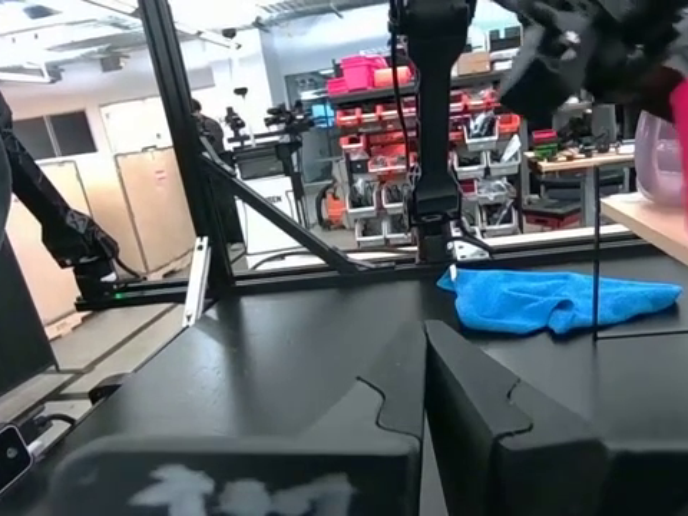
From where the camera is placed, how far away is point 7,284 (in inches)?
108.50

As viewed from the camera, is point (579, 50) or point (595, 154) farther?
point (595, 154)

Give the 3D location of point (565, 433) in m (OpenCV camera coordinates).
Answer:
(0.027, 0.021, 0.053)

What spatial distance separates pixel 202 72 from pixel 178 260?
181.1 centimetres

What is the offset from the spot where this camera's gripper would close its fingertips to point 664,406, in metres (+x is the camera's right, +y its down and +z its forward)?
(0.242, 0.102, 0.247)

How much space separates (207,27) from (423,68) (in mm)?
4457

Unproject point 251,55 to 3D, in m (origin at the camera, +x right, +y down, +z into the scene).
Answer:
(-0.865, -1.916, 4.422)

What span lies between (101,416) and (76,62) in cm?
471.0

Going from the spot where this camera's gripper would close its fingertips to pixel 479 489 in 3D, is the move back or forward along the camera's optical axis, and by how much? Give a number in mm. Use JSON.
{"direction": "back", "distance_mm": 46}

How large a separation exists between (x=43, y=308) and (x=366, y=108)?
8.040 ft

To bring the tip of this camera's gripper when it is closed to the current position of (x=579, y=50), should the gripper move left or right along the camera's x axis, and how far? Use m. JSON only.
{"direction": "right", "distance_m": 0.109}

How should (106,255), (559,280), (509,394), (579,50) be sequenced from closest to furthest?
(509,394), (579,50), (559,280), (106,255)

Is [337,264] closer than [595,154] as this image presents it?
Yes

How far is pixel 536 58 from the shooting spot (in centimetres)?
23.7

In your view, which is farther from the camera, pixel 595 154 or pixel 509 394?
pixel 595 154

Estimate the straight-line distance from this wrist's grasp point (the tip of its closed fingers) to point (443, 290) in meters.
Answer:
0.583

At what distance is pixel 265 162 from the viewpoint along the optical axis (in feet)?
11.822

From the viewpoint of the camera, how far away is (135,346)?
310.2 centimetres

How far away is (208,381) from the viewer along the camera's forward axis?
535 millimetres

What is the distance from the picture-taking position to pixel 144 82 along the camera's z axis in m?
4.341

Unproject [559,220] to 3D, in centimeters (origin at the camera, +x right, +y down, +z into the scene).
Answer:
(144.4, -25.4, 299.0)

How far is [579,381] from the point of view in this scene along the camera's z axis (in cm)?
40.6

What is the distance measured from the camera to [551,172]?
7.706 feet

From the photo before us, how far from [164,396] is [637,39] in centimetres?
53.1

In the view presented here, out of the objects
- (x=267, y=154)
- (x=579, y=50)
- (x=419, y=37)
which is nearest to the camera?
(x=579, y=50)

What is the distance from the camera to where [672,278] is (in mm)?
573

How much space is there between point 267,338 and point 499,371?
571 mm
